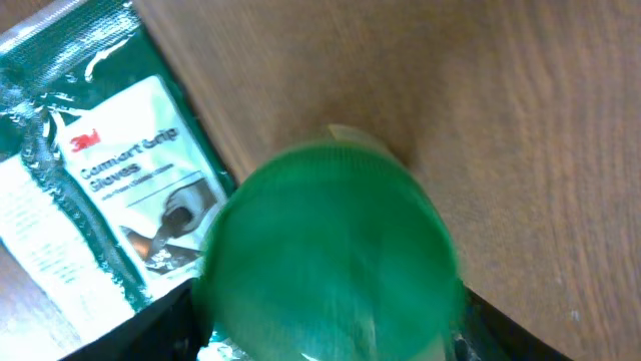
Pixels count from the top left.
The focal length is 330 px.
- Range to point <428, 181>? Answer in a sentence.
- From the lens, point <428, 181> is about 163 millimeters away.
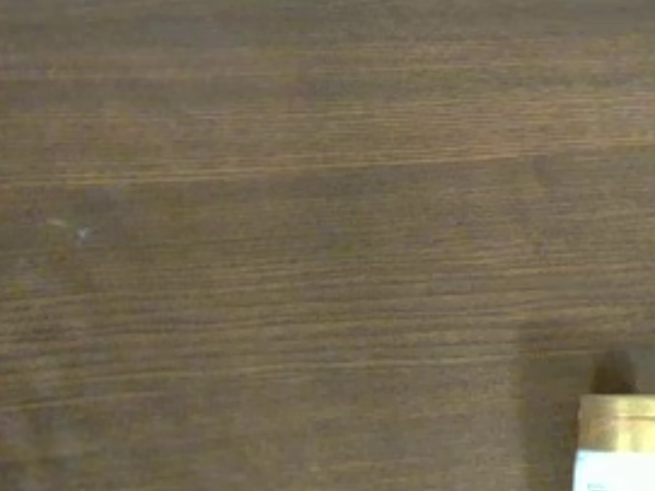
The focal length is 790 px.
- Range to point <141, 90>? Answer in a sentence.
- From the lens, point <141, 90> is about 435 millimeters away.
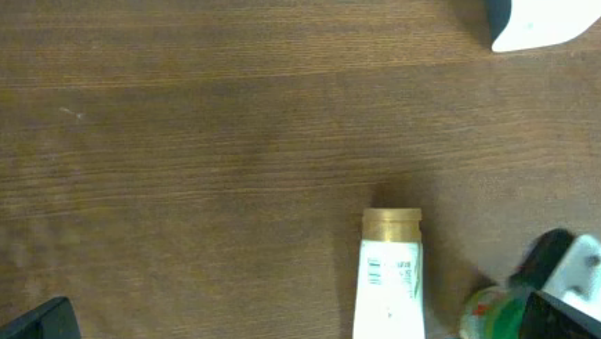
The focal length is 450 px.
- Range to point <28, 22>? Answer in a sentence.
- From the lens, point <28, 22> is about 397 millimeters away.
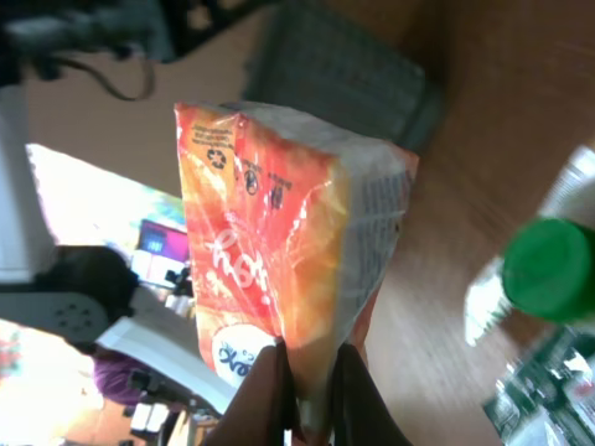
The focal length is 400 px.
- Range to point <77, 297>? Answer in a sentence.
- From the lens, point <77, 297> is about 395 millimeters away.
